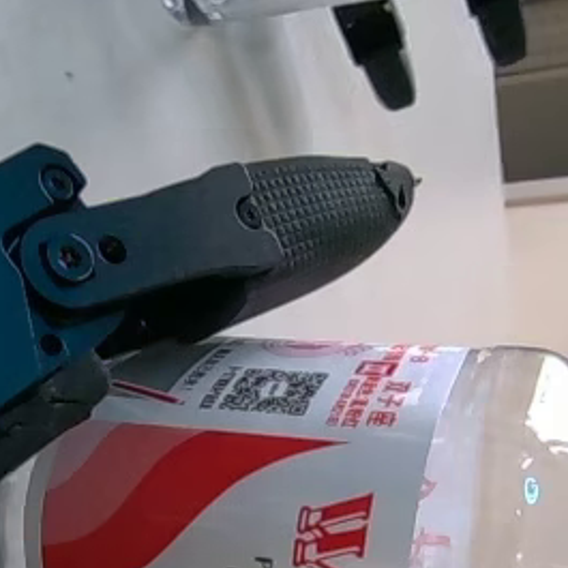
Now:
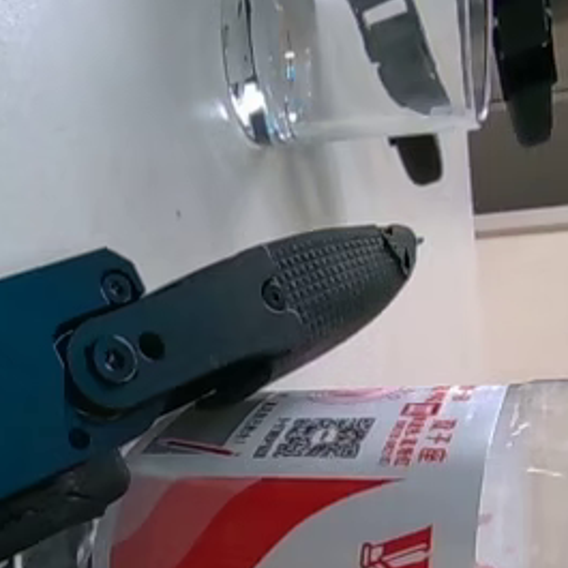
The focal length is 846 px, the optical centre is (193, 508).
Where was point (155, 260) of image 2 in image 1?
[32, 117]
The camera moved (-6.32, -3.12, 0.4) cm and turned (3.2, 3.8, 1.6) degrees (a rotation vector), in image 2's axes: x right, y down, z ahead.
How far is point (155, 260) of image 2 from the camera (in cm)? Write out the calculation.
Same point in image 1: (32, 117)
Lens distortion: small
With the camera's turn undone = (32, 117) rotated by (-3.2, -3.8, -1.6) degrees = (-33, 173)
Shift in x = -33 - 155 = -188 px
Pixels from centre = -33 - 193 = -226 px
Depth = (focal length · move right - pixels from centre · move ahead) / shift = (846 · (-6.32) - (-226) · 0.4) / (-188) = (-5346.72 - (-90.4)) / (-188) = -5256.32 / (-188) = 28.0 cm
